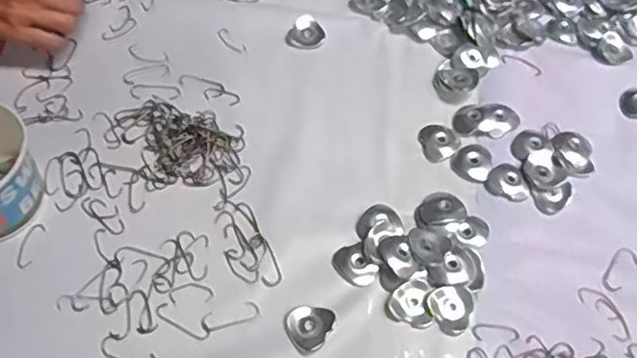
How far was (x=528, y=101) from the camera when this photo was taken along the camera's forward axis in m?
0.582

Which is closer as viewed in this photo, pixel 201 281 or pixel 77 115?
pixel 201 281

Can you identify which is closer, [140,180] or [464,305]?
[464,305]

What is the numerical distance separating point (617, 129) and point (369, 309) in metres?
0.292

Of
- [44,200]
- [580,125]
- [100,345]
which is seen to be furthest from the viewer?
[580,125]

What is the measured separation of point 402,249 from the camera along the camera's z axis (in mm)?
489

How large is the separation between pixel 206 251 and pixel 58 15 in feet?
0.832

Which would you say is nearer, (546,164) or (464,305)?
(464,305)

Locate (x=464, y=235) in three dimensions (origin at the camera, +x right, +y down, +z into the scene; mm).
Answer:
(118, 46, 506)

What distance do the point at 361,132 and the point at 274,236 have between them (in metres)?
0.128

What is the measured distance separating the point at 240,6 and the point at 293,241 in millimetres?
265

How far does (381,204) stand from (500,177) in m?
0.107

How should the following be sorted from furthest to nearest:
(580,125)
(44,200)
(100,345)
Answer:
(580,125) → (44,200) → (100,345)

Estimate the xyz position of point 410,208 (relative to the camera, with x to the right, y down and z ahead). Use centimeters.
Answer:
(7.7, 2.5, 52.4)

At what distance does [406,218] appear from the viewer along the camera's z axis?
1.702 feet

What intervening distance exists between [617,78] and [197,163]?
405 mm

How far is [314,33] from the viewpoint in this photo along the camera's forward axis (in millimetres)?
611

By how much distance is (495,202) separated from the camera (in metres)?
0.528

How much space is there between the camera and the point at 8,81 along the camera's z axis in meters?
0.571

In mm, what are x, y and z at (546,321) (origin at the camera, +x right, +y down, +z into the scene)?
(174, 109, 476)

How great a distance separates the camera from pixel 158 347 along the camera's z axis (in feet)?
1.494

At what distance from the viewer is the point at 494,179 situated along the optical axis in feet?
1.753

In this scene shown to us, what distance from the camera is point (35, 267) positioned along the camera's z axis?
19.00 inches
